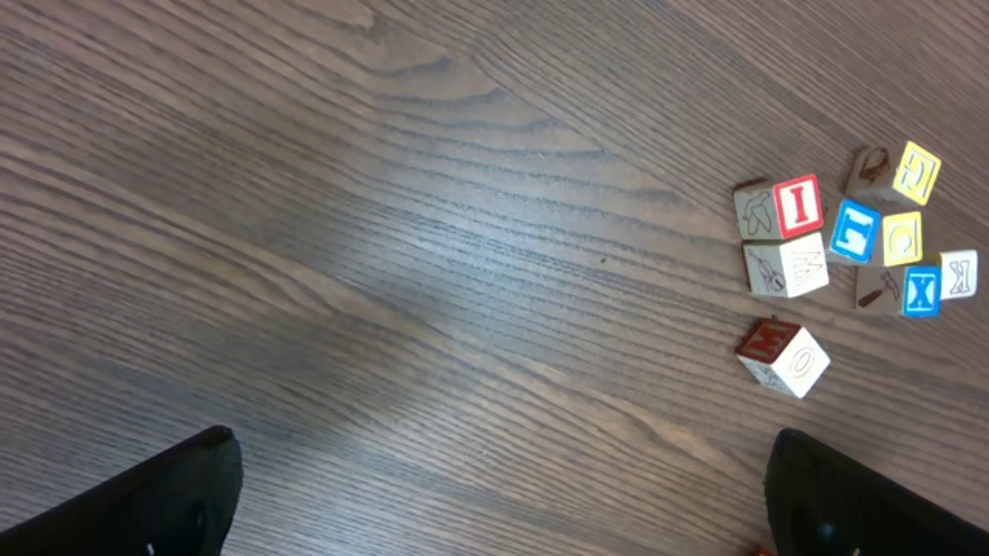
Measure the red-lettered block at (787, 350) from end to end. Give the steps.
True size: about 4.0 cm
Opposite edges: (761, 383), (805, 329)
Size in the image = sqrt((805 - 761)^2 + (383 - 329)^2) = 70 px
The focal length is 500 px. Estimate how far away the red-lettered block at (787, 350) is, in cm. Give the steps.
Distance from the camera = focal length * true size / size in the image = 500 * 4.0 / 70 = 28.6 cm
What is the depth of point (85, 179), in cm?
20.8
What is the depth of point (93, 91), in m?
0.21
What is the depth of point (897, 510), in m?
0.06
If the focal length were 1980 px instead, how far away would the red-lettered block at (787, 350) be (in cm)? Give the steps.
Distance from the camera = focal length * true size / size in the image = 1980 * 4.0 / 70 = 113.1 cm
